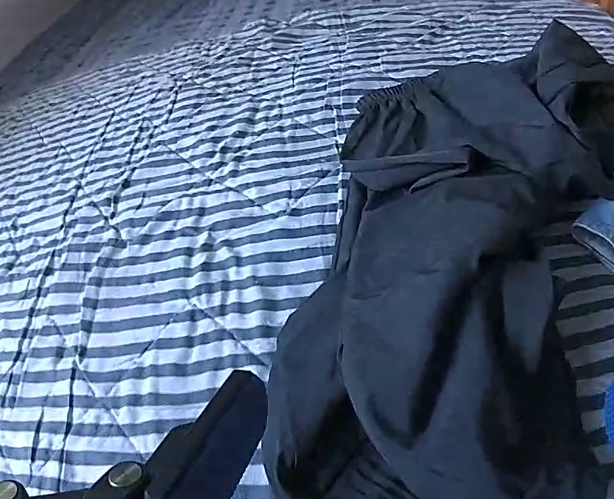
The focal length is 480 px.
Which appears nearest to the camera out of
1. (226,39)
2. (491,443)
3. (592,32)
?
(491,443)

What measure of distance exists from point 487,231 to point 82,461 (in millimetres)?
292

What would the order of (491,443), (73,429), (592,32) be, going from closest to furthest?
(491,443) < (73,429) < (592,32)

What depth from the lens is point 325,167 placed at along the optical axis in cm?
41.6

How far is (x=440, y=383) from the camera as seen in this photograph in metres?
0.207

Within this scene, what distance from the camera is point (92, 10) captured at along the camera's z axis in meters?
1.197

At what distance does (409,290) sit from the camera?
241 mm

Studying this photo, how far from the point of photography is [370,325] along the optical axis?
0.792 ft

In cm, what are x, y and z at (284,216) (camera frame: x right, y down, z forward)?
(-1.8, -2.6, 38.5)

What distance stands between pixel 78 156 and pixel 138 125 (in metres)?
0.087

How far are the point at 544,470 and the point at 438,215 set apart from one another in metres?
0.158

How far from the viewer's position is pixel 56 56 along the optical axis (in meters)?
0.945

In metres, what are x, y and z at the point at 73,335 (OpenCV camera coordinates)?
(-0.190, 0.066, 0.352)

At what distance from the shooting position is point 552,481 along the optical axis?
18.4 cm

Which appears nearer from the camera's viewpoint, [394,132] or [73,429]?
[73,429]

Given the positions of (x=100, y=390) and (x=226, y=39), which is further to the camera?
(x=226, y=39)

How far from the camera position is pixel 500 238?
24.1 cm

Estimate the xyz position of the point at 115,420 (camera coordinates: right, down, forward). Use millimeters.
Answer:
(-133, 111, 293)

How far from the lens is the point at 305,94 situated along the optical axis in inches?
20.13

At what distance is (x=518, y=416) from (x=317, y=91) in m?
0.412

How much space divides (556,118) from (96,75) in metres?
0.721

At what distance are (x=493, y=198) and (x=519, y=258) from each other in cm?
4.5
